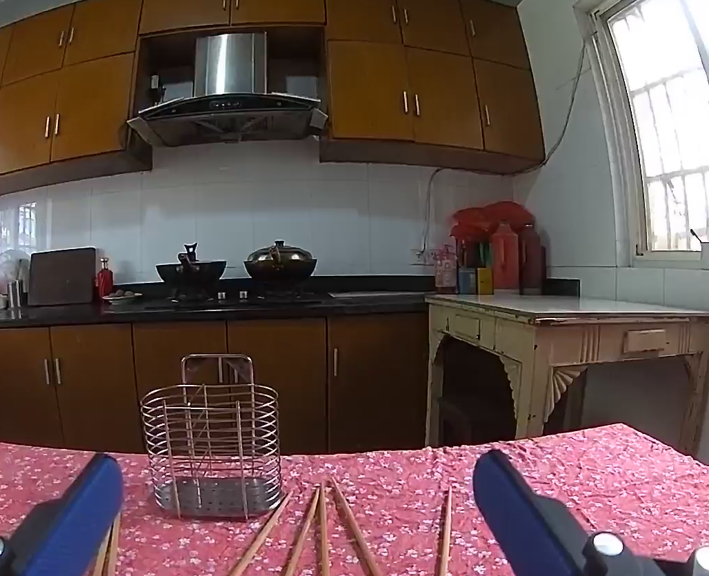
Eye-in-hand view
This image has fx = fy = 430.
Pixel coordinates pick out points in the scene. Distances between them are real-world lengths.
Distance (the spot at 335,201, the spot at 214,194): 2.0 feet
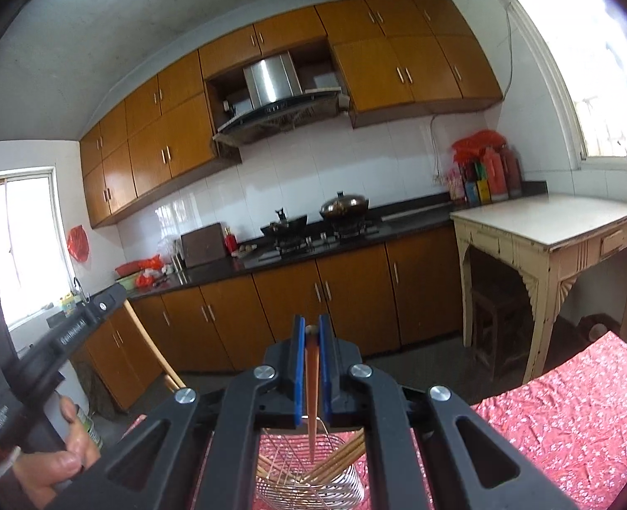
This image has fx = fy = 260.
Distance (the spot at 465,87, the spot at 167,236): 8.6 feet
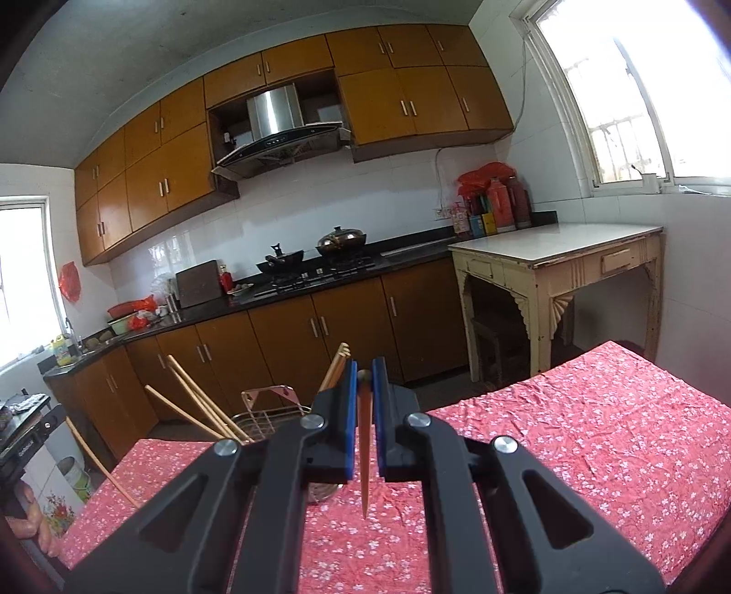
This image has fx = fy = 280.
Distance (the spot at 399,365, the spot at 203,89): 7.4 feet
